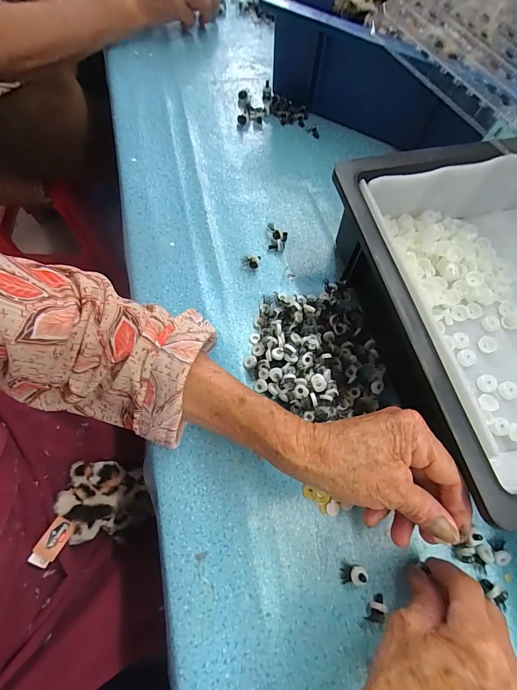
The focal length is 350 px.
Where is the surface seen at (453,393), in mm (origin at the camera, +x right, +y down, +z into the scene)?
(136, 34, 243)

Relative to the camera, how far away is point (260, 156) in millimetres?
439

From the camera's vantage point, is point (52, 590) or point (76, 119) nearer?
point (52, 590)

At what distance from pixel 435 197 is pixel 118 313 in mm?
333

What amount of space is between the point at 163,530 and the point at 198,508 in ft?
0.10

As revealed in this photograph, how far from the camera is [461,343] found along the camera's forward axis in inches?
13.42

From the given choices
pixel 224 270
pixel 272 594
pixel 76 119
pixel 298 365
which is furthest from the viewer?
pixel 76 119

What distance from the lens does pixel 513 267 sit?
379 millimetres

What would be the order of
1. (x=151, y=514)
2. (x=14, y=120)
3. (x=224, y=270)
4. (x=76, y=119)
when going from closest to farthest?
(x=224, y=270)
(x=151, y=514)
(x=14, y=120)
(x=76, y=119)

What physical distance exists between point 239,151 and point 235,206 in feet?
0.29

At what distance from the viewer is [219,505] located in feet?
0.93

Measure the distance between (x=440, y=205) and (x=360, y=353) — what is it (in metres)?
0.19

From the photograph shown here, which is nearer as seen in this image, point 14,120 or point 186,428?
point 186,428

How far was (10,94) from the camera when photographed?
591mm

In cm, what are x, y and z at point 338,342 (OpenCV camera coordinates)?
(7.8, -0.3, 33.9)

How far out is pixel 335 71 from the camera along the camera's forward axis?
405 millimetres

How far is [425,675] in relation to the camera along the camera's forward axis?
0.19 metres

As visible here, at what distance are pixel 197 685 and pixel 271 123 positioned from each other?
58.1cm

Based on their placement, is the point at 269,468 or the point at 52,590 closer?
the point at 269,468

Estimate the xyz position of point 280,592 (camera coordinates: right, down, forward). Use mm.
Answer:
(17, 189, 265)

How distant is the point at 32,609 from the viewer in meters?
0.34

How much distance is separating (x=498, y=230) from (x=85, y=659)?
63.2cm

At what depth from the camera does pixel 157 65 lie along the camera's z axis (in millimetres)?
481
